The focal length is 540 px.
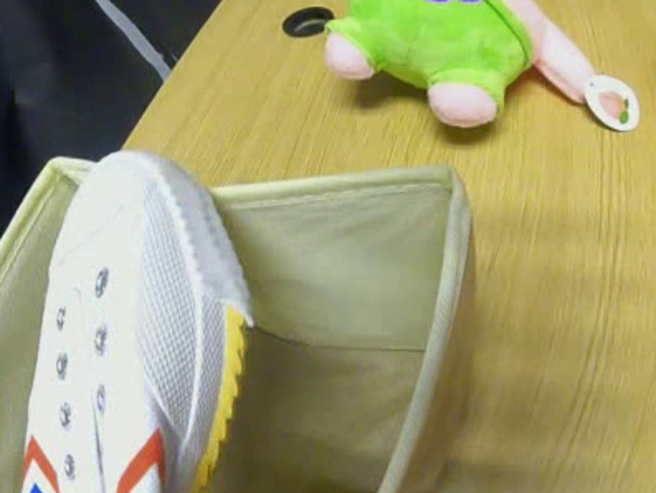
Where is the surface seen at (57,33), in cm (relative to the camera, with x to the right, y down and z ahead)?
(-41.7, -42.1, 75.8)

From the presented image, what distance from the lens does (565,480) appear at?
0.899 feet

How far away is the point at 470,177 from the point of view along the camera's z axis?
40.5 centimetres

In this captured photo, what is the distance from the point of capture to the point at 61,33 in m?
0.768

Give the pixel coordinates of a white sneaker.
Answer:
(131, 333)

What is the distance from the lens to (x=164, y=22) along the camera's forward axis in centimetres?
88.1

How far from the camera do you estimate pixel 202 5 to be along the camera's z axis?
83.8cm

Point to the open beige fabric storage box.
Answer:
(408, 366)

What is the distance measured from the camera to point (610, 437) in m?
0.278

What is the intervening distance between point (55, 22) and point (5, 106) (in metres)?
0.192

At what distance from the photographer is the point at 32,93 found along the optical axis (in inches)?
29.61

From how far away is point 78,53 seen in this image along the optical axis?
80.8cm

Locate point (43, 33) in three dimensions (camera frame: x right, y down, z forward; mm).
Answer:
(-430, -414, 736)

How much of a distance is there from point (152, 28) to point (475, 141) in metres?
0.741
